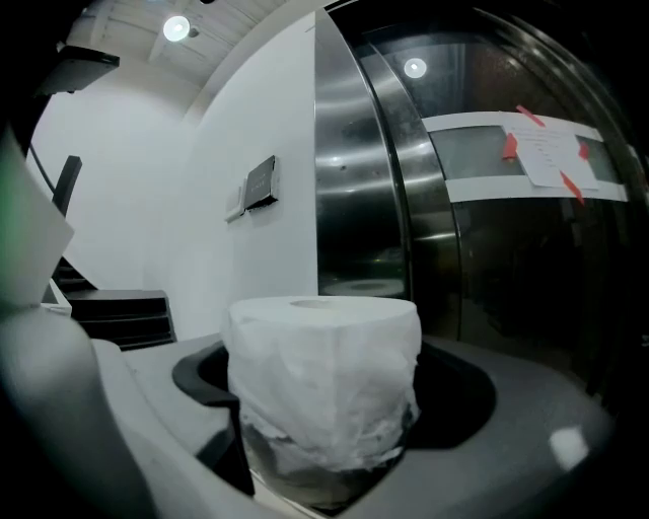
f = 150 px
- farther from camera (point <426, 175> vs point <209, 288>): Point <209, 288>.
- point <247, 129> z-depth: 35.5 cm.
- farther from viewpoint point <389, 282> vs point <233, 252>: Point <233, 252>.
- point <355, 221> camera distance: 12.6 cm.
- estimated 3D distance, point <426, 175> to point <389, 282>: 30.6 cm.
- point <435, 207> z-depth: 26.4 cm.
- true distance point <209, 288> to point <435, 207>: 60.6 cm.
